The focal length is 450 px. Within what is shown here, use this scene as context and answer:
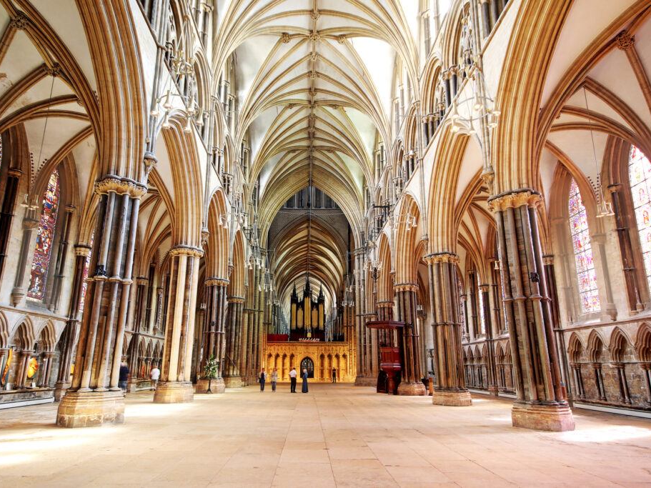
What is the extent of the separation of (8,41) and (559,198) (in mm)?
21403

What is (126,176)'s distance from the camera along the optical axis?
402 inches

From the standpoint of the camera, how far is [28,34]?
12.2 metres

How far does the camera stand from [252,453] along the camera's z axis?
622 cm

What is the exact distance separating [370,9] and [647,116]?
1170cm

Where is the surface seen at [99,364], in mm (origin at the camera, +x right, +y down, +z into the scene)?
(-4674, 2497, 9059)

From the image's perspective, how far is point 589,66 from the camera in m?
11.6

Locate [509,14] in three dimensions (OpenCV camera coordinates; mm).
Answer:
(4490, -5621, 11071)

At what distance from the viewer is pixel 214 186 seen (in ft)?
62.0

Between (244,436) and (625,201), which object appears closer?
(244,436)

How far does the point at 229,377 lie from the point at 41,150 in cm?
1528

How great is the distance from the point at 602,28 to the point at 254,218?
83.6 ft

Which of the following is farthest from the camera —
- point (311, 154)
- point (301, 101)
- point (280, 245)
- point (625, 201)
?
point (280, 245)

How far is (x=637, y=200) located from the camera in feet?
54.1

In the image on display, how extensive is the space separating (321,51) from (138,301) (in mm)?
18680

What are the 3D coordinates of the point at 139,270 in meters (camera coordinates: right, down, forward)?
(-11.69, 1.66, 27.61)

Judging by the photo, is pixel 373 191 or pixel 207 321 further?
pixel 373 191

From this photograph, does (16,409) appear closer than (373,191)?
Yes

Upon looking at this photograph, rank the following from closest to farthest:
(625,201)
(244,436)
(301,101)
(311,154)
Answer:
1. (244,436)
2. (625,201)
3. (301,101)
4. (311,154)

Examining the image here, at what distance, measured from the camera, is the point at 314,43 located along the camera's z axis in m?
23.3

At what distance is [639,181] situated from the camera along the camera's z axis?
16.4m

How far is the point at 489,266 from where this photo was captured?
26.2 metres

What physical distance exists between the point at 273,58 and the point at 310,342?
27.6 metres
